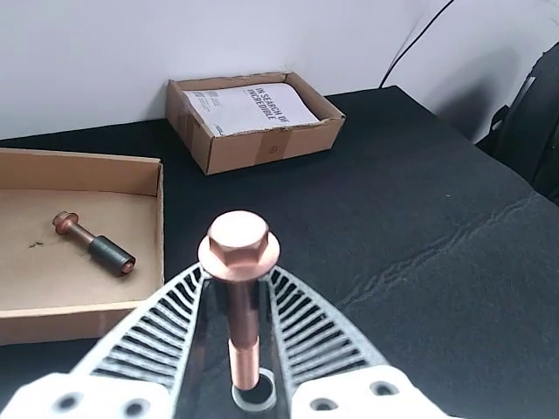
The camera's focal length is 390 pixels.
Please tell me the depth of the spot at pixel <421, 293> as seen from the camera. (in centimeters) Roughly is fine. 42
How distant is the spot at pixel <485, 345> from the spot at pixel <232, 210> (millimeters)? 299
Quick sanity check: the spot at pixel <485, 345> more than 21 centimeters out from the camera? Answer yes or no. Yes.
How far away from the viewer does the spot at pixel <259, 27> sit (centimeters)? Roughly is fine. 60
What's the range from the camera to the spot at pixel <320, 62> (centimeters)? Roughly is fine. 70
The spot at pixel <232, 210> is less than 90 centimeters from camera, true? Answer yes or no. Yes.
